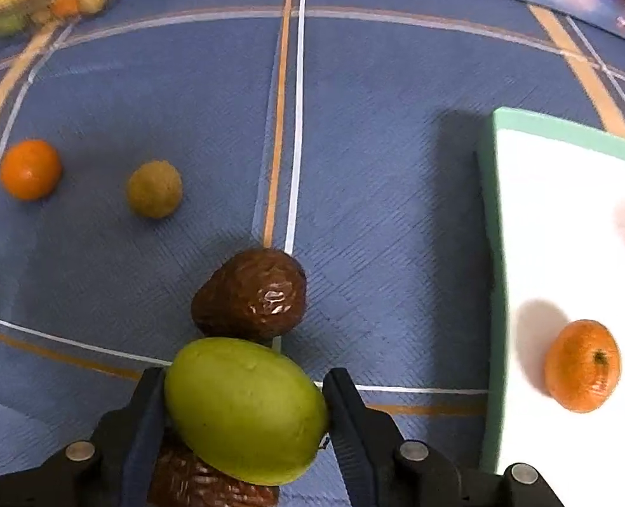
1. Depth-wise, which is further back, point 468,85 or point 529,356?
Point 468,85
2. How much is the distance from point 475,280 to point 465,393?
4.7 cm
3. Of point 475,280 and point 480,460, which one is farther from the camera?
Point 475,280
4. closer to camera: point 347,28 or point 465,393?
Point 465,393
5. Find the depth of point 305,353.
14.9 cm
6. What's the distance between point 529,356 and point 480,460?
4.7 cm
